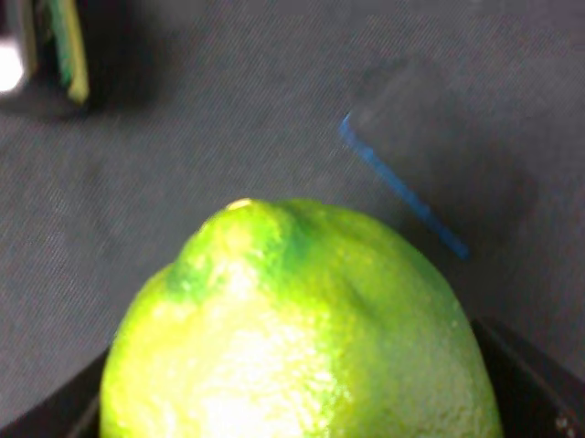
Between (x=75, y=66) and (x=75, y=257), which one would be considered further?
(x=75, y=257)

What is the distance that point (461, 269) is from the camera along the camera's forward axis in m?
0.34

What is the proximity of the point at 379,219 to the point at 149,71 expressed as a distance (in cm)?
15.4

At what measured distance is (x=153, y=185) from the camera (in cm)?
31.0

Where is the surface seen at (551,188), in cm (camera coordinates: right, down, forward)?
(15.9, -1.7, 34.3)

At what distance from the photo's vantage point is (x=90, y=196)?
0.31 metres

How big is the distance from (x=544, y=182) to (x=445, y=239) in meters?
0.07

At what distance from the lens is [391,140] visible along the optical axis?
0.32m

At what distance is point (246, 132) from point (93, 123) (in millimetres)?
82

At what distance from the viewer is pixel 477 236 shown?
0.34 meters

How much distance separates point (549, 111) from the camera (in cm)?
33.8

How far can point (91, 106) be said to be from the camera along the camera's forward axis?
0.989 feet

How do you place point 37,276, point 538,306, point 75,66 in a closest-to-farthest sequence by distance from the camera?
1. point 75,66
2. point 37,276
3. point 538,306

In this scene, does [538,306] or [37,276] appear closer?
[37,276]

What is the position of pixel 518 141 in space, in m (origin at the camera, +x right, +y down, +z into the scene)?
(0.137, -0.045, 0.337)

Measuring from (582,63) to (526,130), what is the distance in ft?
0.17

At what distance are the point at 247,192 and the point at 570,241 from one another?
20.3 cm

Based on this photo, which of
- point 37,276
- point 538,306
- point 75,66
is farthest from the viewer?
point 538,306

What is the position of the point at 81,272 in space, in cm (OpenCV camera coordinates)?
(-11.6, 3.1, 31.0)

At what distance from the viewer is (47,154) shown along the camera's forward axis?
0.30 m

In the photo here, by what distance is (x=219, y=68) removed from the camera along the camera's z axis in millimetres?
309

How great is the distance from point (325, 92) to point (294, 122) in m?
0.03

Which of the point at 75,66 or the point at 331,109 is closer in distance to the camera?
the point at 75,66
